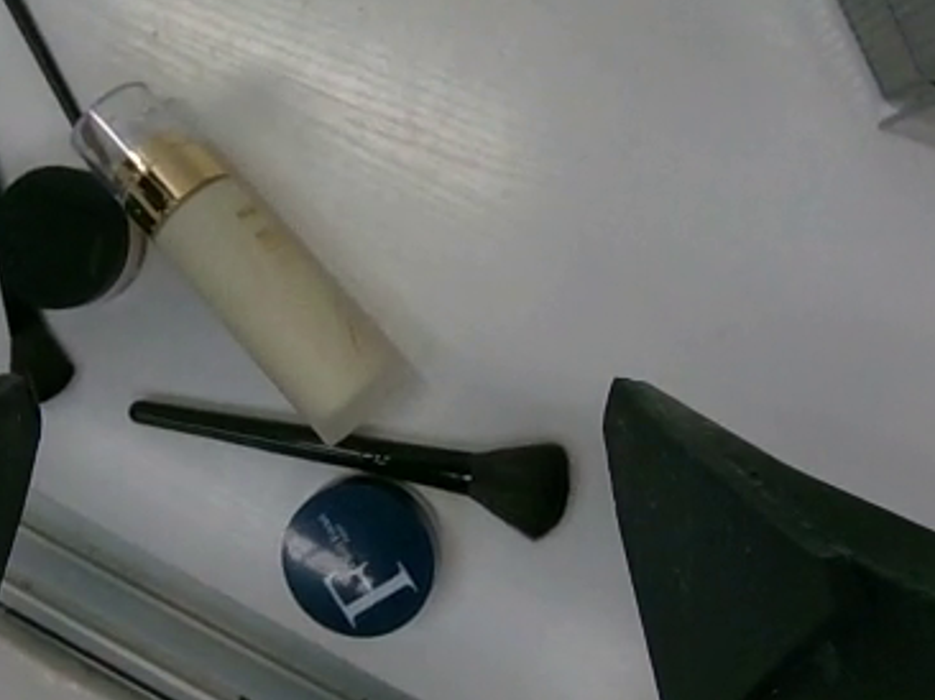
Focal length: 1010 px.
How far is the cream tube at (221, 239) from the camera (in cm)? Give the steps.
Physical size: about 17.1 cm
Opposite edges: (99, 103), (370, 405)
Apparent size = sqrt((370 - 99)^2 + (405 - 103)^2) = 406 px
Depth = focal length * physical size / apparent size = 1010 * 17.1 / 406 = 42.5 cm
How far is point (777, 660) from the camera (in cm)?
8.9
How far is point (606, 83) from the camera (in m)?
0.401
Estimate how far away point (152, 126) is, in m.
0.419
